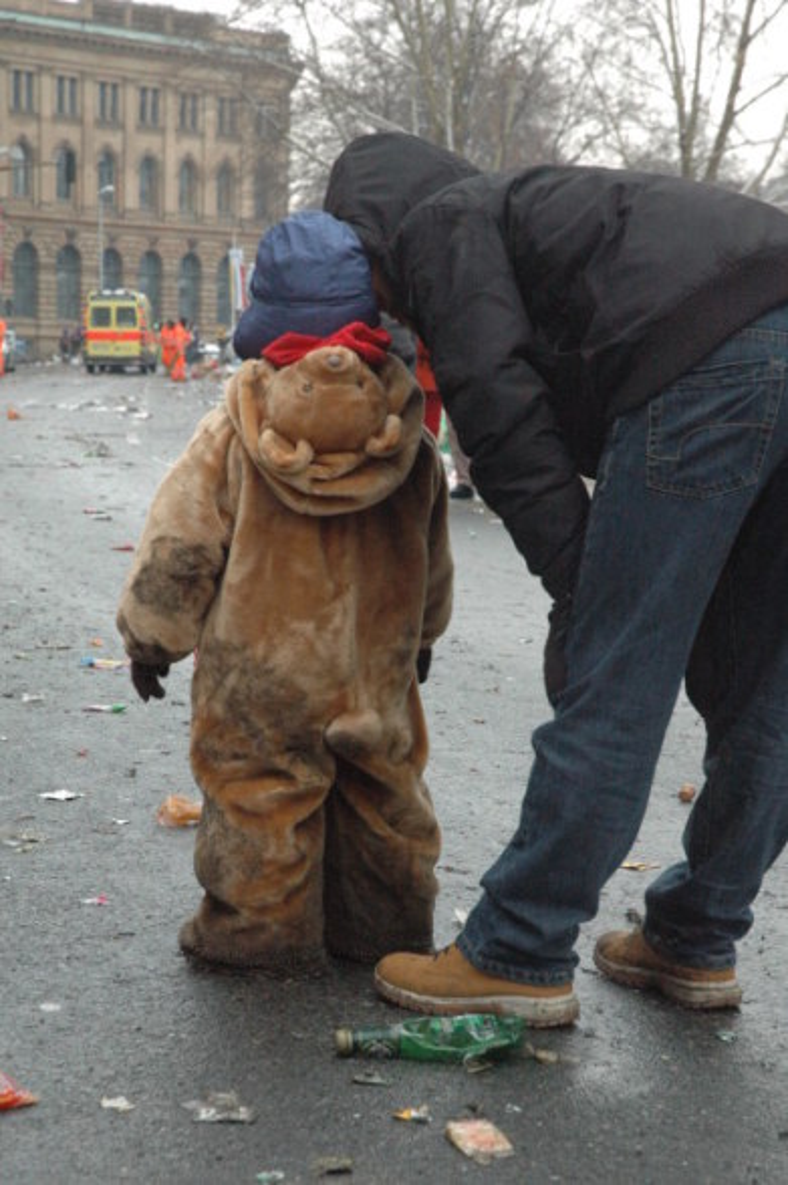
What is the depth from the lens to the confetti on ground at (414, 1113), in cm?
291.1
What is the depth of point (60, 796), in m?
5.094
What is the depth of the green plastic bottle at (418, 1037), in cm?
317.0
